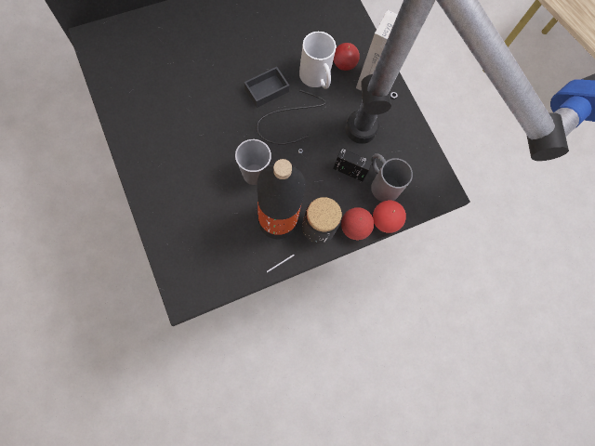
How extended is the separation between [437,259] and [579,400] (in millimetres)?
714

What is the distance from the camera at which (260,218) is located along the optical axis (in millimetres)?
958

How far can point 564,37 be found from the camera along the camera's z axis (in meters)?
2.140

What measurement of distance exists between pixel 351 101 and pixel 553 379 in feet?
4.342

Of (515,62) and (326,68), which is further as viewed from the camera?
(326,68)

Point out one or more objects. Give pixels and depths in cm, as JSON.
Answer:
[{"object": "tray", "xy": [266, 86], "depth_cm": 114.3}, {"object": "box", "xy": [352, 164], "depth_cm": 103.4}, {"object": "bottle", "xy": [280, 198], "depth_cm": 80.1}, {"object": "mug", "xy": [392, 175], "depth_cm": 108.7}]

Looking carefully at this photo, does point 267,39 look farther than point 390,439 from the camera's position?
No

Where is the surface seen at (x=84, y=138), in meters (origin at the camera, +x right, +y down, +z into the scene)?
(-0.855, -0.337, 1.836)

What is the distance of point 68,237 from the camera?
1.723 meters

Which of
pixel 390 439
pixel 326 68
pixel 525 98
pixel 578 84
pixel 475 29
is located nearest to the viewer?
pixel 475 29

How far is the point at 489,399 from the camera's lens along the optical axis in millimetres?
1666

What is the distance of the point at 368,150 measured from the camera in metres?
1.118

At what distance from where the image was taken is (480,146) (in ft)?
6.400

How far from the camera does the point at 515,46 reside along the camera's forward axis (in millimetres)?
2106

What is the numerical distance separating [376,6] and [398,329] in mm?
1452

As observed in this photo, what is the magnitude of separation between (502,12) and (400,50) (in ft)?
5.613

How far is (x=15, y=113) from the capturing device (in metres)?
1.845

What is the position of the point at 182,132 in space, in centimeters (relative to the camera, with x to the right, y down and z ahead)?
(-27.5, -21.7, 109.7)
